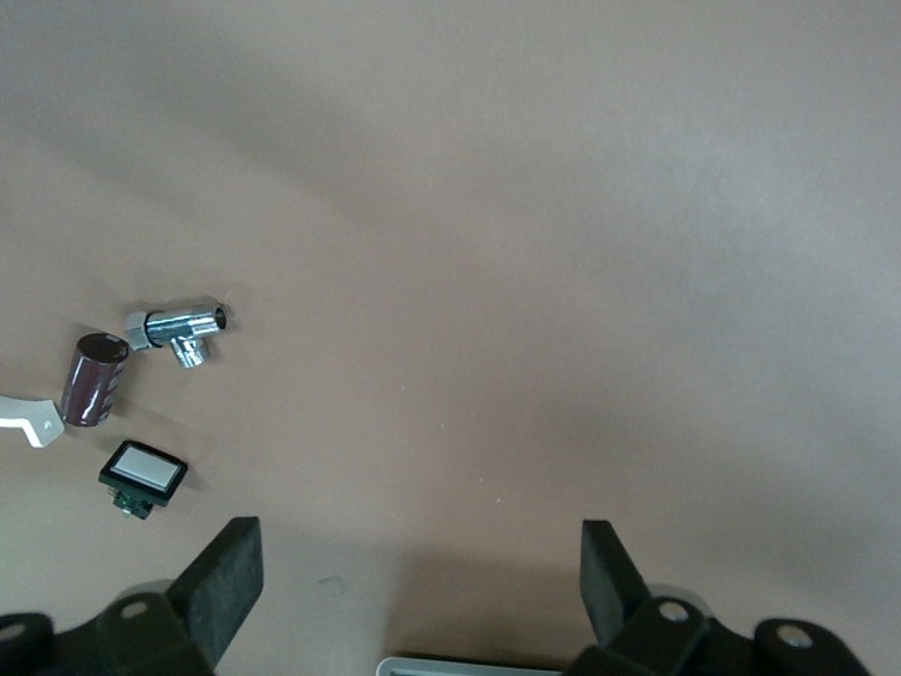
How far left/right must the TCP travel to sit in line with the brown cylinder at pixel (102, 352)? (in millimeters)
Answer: 218 millimeters left.
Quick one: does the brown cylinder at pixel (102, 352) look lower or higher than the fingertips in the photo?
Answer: Higher.
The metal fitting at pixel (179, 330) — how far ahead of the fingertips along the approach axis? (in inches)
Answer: 7.1 inches.
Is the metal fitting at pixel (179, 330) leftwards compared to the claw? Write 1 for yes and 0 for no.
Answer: 1
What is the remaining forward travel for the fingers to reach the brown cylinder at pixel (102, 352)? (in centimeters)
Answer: 18.9 centimeters.
